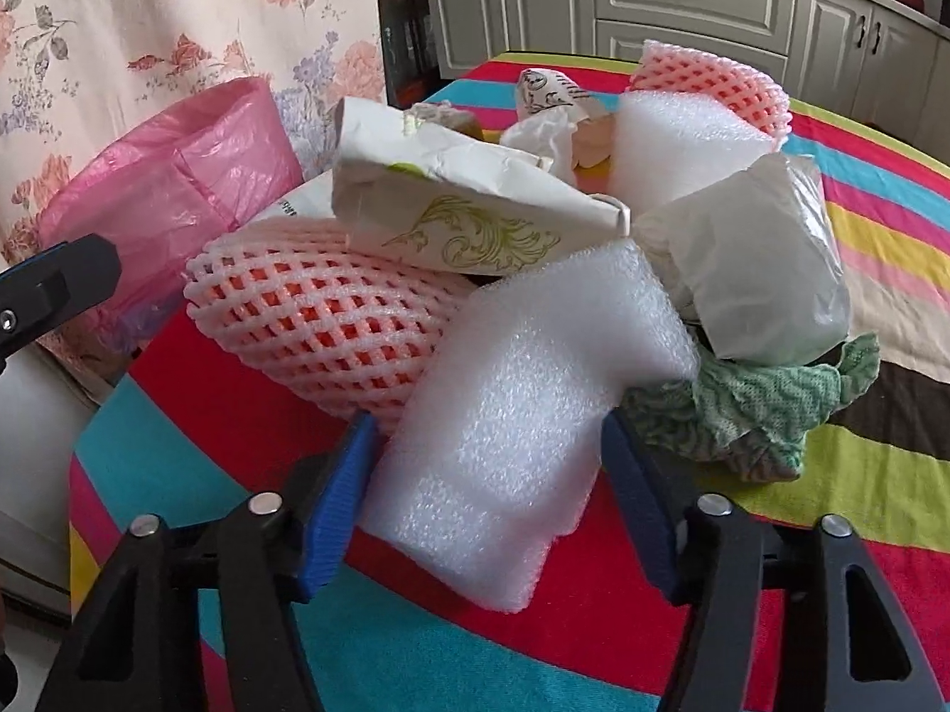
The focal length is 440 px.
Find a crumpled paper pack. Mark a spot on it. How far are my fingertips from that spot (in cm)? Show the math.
Where the fingertips would meet: at (493, 431), depth ~ 12.9 cm
Crumpled paper pack: at (474, 209), depth ~ 12.7 cm
Forward = object depth - fingertip depth = 12.7 - 12.9 = -0.2 cm
Right of the fingertips ~ -0.6 cm
Down from the fingertips ~ -6.6 cm
Straight-line distance = sqrt(forward**2 + right**2 + down**2) = sqrt((-0.2)**2 + (-0.6)**2 + (-6.6)**2) = 6.6 cm
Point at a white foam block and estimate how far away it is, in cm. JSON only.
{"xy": [524, 409], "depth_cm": 10.2}
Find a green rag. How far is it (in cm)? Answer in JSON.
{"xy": [758, 402], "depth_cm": 11.1}
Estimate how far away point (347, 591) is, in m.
0.12
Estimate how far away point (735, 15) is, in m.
1.09
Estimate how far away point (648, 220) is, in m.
0.16
